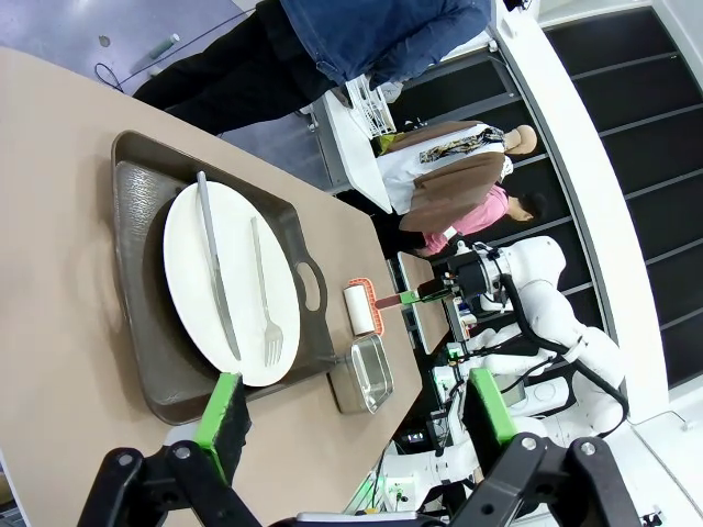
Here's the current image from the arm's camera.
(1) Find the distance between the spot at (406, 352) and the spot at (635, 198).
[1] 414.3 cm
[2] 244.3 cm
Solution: 1
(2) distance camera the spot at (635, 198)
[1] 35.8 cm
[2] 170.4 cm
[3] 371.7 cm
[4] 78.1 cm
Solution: 3
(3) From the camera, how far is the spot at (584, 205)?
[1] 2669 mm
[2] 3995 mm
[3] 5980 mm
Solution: 2
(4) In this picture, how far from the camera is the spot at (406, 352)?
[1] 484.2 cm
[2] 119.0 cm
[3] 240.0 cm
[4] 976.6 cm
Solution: 2
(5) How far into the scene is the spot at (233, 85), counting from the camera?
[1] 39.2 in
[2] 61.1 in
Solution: 1
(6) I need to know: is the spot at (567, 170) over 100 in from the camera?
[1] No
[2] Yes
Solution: 2
